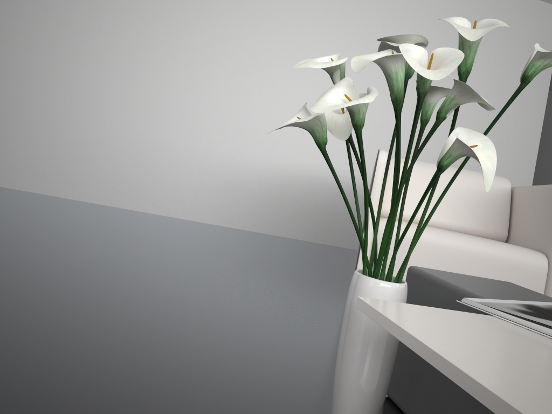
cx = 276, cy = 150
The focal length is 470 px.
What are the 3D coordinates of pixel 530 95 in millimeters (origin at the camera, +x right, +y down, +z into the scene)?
(2293, -489, 4274)

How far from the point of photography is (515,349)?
575 mm

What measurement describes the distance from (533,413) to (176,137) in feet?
11.0

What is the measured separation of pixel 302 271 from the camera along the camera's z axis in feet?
8.12

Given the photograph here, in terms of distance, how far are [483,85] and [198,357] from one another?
149 inches

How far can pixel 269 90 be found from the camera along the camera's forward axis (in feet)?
12.3

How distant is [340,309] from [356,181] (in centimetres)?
212

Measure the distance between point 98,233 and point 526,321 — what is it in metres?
2.12

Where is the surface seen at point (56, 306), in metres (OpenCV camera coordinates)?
(-0.59, 0.42, 1.28)

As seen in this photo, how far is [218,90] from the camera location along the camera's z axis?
12.0 feet

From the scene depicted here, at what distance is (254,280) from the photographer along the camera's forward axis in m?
2.07

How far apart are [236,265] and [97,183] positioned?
5.41 ft

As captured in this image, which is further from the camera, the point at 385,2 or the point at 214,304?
the point at 385,2

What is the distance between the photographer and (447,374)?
1.56ft

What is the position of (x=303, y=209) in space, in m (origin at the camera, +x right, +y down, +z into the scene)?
(0.22, 0.48, 3.81)

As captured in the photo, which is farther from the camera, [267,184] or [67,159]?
[267,184]

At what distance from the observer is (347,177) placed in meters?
3.89

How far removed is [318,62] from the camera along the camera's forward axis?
0.90 m

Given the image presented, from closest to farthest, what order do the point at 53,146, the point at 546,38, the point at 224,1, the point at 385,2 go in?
the point at 53,146 < the point at 224,1 < the point at 385,2 < the point at 546,38

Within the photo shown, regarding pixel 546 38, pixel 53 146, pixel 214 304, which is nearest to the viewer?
pixel 214 304

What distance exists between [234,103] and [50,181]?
1448 millimetres

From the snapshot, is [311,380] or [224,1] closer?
[311,380]

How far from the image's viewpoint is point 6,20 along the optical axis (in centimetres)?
335
